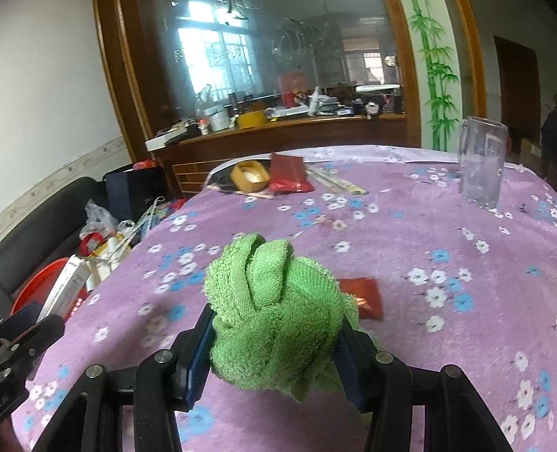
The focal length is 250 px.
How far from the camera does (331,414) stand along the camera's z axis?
0.14 m

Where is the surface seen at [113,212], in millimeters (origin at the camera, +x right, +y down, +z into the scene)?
(-857, -86, 1063)

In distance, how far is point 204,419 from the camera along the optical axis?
0.468ft

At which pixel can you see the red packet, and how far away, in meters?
[364,295], 0.200 meters

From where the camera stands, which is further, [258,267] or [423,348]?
[423,348]

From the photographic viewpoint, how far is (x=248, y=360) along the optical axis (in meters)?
0.08

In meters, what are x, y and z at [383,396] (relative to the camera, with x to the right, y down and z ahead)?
(0.031, 0.047, 0.052)

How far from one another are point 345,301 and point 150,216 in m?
1.17

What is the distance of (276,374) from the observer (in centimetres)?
7.9

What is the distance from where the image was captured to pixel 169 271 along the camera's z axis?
0.33 metres

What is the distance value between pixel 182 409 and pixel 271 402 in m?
0.13

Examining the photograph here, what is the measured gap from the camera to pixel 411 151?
528mm

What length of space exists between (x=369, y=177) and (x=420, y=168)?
0.14m

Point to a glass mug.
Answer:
[481,162]

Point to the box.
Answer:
(69, 285)

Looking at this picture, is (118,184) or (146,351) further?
(118,184)

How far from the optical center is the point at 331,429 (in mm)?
124

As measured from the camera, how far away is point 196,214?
17.88 inches

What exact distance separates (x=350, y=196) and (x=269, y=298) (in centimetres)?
35.3

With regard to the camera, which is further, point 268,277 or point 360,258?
point 360,258

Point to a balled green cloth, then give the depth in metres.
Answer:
(272,301), 0.091 metres
